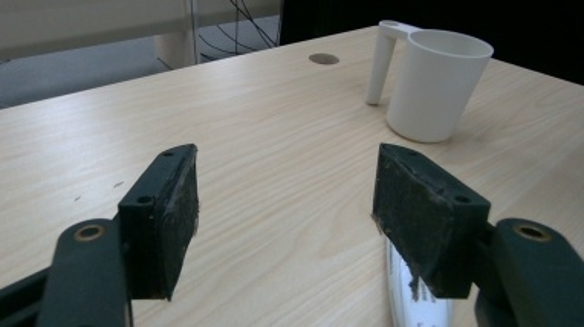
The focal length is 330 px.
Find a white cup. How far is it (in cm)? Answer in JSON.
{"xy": [447, 55], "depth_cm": 28.7}
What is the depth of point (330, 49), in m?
0.573
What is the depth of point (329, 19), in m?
1.357
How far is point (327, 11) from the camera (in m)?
1.350
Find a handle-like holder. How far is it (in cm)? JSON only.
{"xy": [396, 31], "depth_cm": 34.4}
